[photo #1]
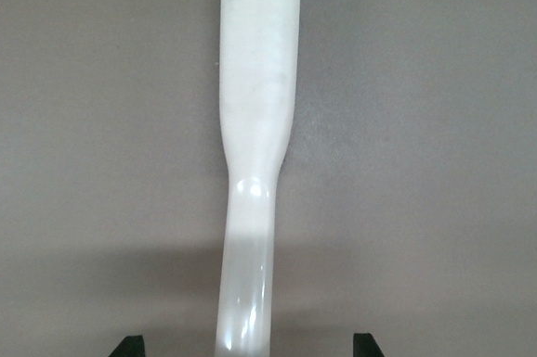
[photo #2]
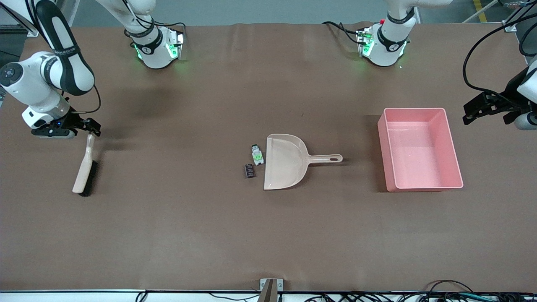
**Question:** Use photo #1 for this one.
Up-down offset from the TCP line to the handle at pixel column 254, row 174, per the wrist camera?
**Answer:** Up 3.0in

